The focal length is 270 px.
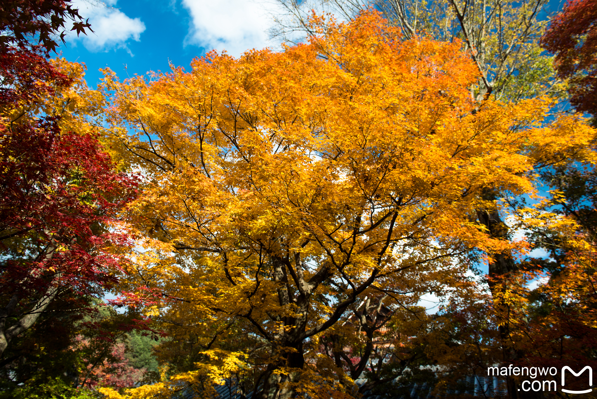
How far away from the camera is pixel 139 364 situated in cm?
3133

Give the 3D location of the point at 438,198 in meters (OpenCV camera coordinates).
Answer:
(2.45, -0.03, 4.75)

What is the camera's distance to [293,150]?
18.8 ft

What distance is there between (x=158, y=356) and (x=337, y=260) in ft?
34.2

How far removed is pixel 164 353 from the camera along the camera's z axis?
11000mm

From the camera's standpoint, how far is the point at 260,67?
8.28 meters

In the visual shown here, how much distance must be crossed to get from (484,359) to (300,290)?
684cm

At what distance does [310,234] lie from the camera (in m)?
5.23

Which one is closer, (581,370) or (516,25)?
(581,370)

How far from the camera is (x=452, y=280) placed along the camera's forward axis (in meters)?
7.53

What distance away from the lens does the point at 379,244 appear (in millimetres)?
6320

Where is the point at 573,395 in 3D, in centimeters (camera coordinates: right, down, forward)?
(561, 399, 553)

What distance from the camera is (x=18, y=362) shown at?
10109 millimetres

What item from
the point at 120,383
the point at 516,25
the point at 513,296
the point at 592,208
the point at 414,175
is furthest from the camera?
the point at 120,383

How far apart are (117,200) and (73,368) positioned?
345 inches

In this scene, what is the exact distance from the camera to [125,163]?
340 inches

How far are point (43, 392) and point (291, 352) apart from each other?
7309mm

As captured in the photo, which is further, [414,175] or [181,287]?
[181,287]

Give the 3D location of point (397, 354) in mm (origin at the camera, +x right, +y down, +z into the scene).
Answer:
(4197, 6563, 11477)

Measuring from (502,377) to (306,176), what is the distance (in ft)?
31.4

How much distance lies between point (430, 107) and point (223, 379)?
8.61 metres

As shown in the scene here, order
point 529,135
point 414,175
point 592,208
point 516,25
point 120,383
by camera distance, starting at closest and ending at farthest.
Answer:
point 414,175 → point 529,135 → point 592,208 → point 516,25 → point 120,383

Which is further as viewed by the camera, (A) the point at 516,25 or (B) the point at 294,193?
(A) the point at 516,25
